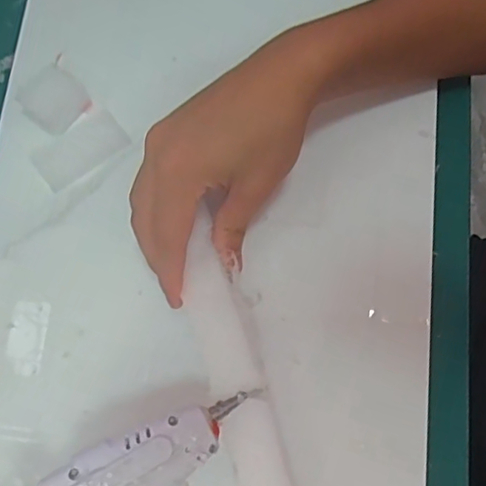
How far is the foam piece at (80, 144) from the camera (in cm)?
36.8
